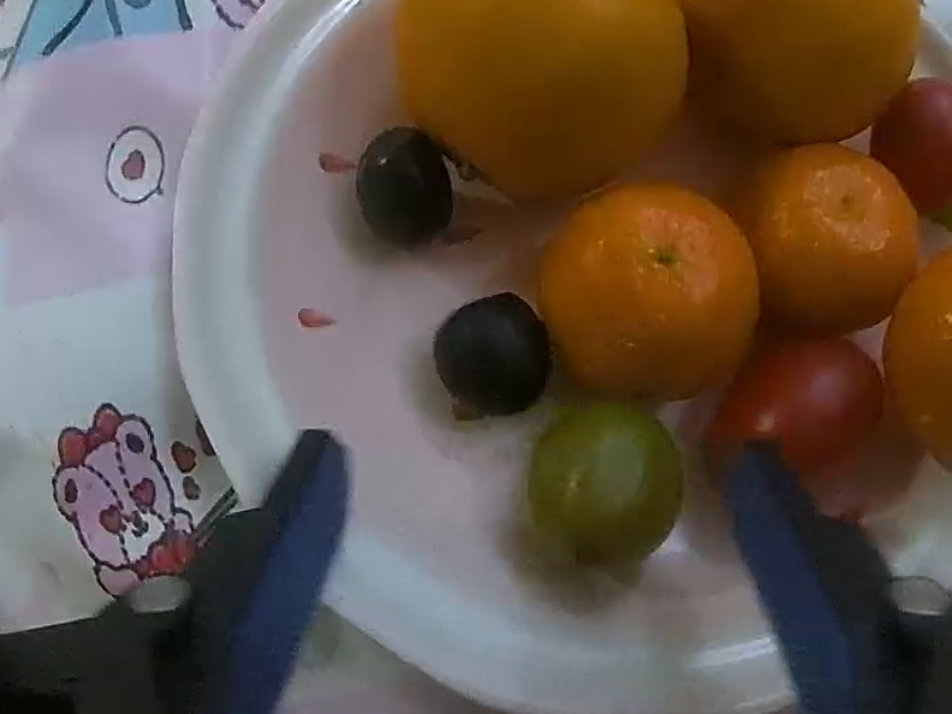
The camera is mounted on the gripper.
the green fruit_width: 1.1 in
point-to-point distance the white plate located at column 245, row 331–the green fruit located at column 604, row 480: 2.8 in
